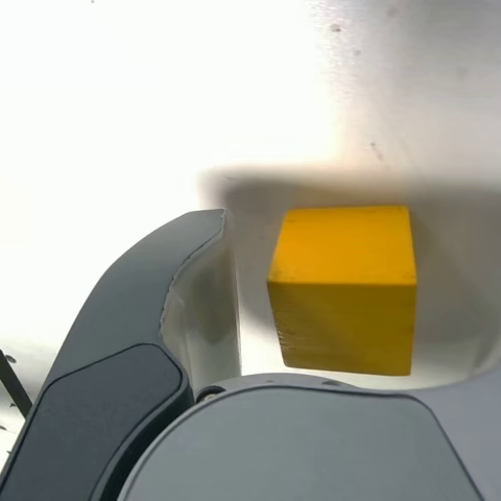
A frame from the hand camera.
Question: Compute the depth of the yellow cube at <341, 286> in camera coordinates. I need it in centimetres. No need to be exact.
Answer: 11 centimetres

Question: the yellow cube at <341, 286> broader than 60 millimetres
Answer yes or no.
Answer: No

